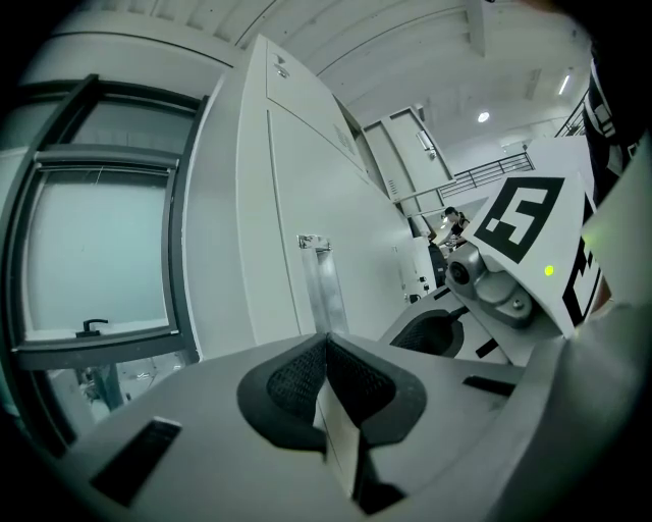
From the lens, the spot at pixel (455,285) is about 0.10 meters away.
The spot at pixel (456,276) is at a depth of 0.09 meters.
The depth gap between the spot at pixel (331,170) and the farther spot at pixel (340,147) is 0.06 meters.
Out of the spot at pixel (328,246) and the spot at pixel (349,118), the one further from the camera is the spot at pixel (349,118).
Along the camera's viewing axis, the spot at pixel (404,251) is 0.49 meters out.
